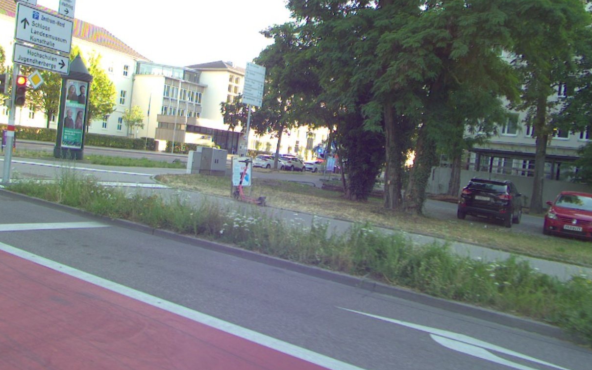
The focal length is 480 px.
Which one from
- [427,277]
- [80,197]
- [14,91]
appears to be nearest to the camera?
[427,277]

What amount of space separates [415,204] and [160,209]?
33.1 ft

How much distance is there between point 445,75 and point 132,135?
170 ft

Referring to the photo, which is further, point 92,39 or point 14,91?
point 92,39

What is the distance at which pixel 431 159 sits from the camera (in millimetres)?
16950

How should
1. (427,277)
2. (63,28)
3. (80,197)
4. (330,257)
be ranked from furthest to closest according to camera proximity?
(63,28)
(80,197)
(330,257)
(427,277)

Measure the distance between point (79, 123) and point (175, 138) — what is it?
135 feet

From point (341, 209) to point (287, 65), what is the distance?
7556mm

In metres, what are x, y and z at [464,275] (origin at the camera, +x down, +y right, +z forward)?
(1.21, 2.32, 7.20)

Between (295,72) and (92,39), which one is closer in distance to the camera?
(295,72)

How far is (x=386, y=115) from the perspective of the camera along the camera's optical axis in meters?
17.9

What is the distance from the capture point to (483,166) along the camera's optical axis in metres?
43.1

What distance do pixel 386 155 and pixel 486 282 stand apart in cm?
1483

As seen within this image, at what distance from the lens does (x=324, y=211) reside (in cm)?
1398

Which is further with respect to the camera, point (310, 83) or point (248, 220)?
point (310, 83)

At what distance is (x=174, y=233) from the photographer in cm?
880

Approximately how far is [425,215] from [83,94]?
691 inches

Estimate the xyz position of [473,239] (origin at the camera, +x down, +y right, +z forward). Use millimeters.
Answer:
(1201, 4026, 11867)

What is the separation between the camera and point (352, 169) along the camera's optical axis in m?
21.8

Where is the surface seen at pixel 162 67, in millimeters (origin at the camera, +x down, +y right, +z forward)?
(-18298, -21642, 75901)

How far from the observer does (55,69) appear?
44.1ft

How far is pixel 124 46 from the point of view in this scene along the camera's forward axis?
74.1 meters

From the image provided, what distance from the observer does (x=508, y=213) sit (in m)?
18.5
